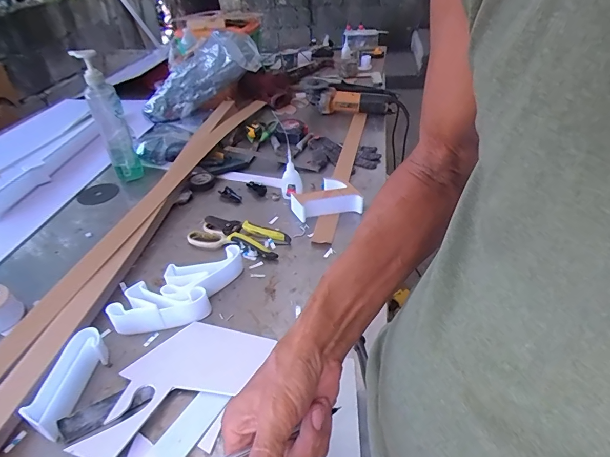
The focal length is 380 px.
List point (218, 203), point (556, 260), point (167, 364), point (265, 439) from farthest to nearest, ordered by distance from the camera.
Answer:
point (218, 203) > point (167, 364) > point (265, 439) > point (556, 260)

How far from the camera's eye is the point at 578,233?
17.4 cm

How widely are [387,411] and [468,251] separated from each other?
0.130m

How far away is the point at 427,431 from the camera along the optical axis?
0.237 m

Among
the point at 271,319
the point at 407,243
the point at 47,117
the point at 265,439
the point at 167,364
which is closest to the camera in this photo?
the point at 265,439

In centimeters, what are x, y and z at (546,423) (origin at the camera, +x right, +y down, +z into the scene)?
(12.2, 9.8, 19.1)

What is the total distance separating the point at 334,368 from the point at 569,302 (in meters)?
0.176

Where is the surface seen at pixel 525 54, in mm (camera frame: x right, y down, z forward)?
(111, -88, 192)

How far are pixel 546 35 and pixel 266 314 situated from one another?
0.482 m

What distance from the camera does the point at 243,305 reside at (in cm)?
58.5

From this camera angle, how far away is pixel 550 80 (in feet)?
0.580

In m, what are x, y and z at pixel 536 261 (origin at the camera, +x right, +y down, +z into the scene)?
(0.124, 0.018, 0.203)

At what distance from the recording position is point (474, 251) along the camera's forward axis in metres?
0.270

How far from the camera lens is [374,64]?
1.576 metres

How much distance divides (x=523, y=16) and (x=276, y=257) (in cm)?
52.5

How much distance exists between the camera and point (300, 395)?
0.267 metres

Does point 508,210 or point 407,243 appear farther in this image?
point 407,243

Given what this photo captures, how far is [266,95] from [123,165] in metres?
0.658

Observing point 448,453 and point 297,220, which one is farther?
point 297,220

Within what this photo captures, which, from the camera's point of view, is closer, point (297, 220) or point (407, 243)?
point (407, 243)

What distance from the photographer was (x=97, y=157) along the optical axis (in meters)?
1.056

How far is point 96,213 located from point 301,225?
44.7 centimetres

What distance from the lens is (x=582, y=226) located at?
0.172m
